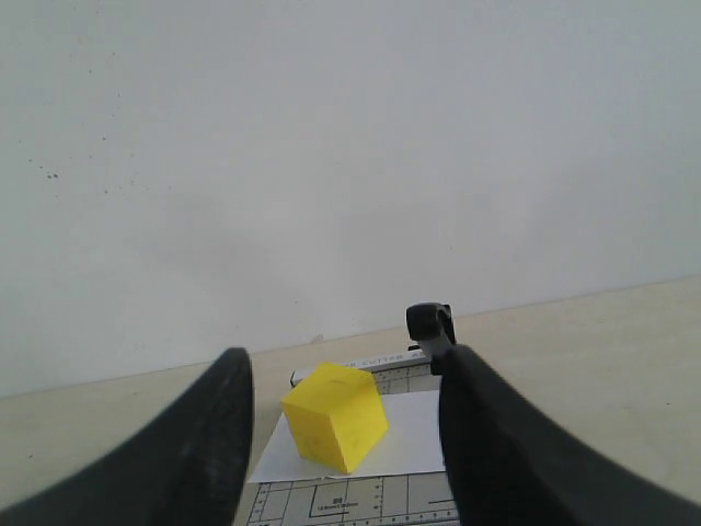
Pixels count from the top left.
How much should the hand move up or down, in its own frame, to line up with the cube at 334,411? 215 millimetres down
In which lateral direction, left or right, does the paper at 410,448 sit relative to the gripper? right
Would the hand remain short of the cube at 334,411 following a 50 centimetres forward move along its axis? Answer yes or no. no
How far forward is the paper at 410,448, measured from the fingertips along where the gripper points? 273 millimetres
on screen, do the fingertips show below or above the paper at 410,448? above
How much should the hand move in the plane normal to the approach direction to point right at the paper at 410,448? 57 millimetres to the right / 260 millimetres down
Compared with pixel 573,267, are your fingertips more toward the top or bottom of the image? bottom
